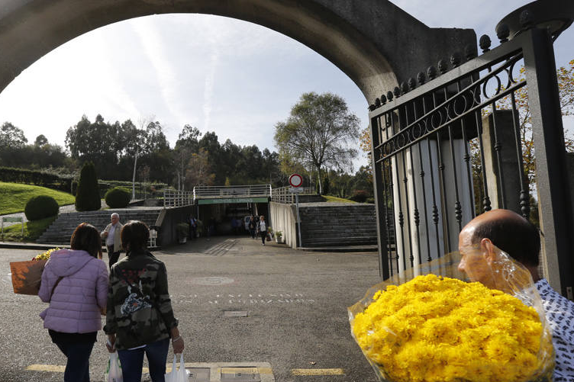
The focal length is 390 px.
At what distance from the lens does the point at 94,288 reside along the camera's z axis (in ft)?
9.72

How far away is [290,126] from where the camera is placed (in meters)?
52.6

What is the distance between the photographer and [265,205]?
43.4 m

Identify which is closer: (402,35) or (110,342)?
(110,342)

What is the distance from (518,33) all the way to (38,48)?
4.85 meters

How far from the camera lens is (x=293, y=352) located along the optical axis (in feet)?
16.2

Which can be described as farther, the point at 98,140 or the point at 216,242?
the point at 98,140

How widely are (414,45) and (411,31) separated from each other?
6.0 inches

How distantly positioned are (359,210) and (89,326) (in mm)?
21487

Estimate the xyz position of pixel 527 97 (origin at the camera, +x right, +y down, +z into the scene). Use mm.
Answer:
(1292, -503, 2310)

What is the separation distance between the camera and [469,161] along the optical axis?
3.20 metres

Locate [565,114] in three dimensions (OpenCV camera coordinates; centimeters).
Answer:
(1294, -353, 2017)

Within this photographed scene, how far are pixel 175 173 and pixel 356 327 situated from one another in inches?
2754

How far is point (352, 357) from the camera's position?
4.84 m

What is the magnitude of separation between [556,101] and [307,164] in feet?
169

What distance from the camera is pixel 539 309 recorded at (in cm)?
131

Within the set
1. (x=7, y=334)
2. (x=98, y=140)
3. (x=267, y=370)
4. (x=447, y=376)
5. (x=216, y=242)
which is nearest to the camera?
(x=447, y=376)

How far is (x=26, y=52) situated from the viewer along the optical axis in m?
4.44

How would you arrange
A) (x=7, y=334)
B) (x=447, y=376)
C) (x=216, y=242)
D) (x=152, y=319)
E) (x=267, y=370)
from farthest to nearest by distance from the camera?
(x=216, y=242) > (x=7, y=334) > (x=267, y=370) > (x=152, y=319) > (x=447, y=376)

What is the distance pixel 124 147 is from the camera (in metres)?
72.0

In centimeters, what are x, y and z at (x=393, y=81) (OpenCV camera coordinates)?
(112, -117, 441)

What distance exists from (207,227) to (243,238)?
250 inches

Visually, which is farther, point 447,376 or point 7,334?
point 7,334
